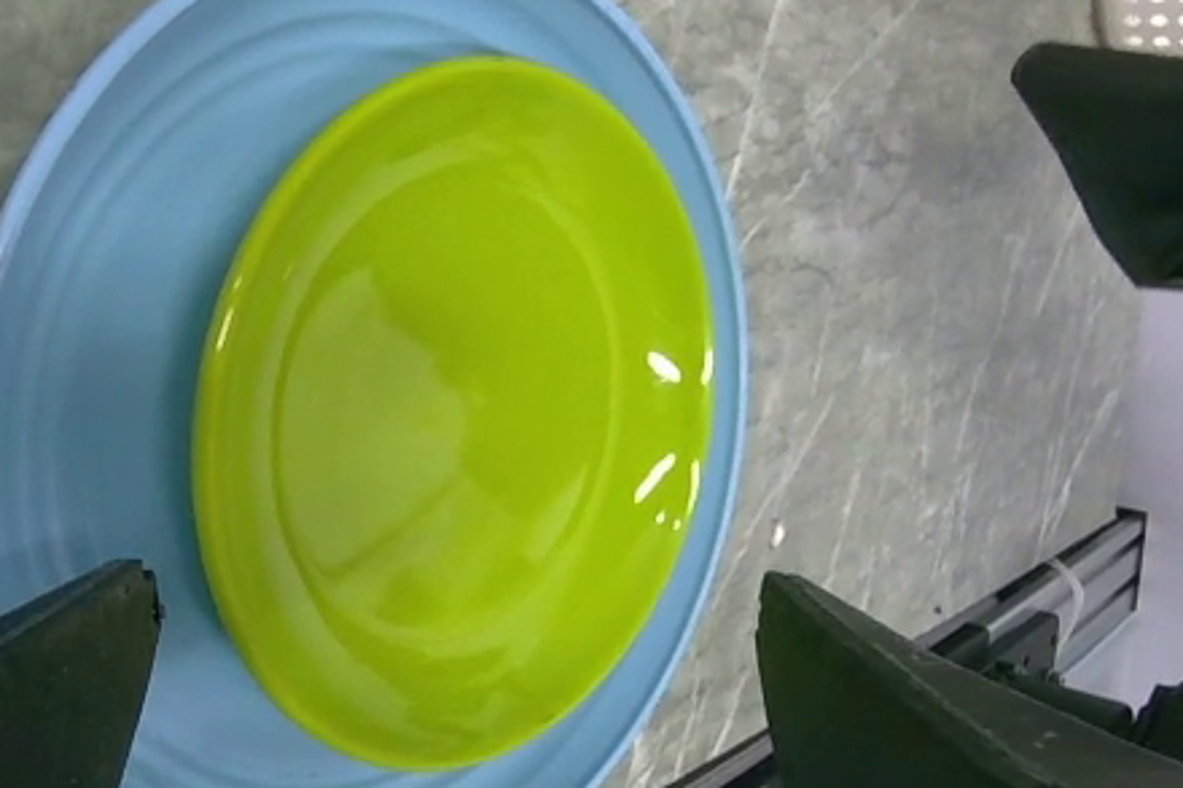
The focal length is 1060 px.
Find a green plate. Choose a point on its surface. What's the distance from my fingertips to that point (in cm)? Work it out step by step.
Where the fingertips would meet: pixel (454, 592), depth: about 14.9 cm
Green plate: pixel (450, 439), depth: about 23.4 cm
Ahead = object depth - fingertip depth = 23.4 - 14.9 = 8.5 cm
Right of the fingertips: about -0.4 cm
Down from the fingertips: about -2.4 cm
Straight-line distance = sqrt(ahead^2 + right^2 + down^2) = sqrt(8.5^2 + (-0.4)^2 + (-2.4)^2) = 8.8 cm
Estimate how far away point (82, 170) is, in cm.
16.2
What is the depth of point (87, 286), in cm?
17.2
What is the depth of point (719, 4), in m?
0.292
